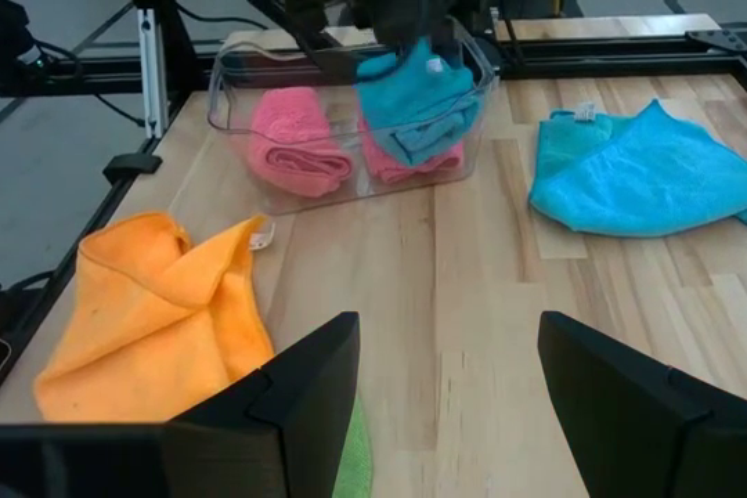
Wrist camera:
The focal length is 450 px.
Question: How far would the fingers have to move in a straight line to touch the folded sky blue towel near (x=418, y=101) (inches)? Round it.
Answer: 14 inches

